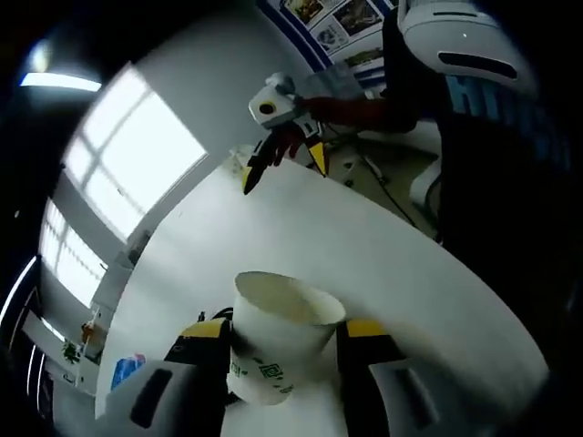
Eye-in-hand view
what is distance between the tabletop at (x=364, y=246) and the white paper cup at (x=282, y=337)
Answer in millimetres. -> about 137 millimetres
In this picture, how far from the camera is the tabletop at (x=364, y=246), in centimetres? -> about 18.8 centimetres
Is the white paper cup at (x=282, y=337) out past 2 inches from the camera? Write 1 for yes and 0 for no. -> 1
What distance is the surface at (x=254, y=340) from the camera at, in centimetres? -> about 9.0 centimetres
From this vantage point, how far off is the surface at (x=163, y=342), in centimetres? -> about 26.1 centimetres
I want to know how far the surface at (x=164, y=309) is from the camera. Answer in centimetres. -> about 34.5 centimetres
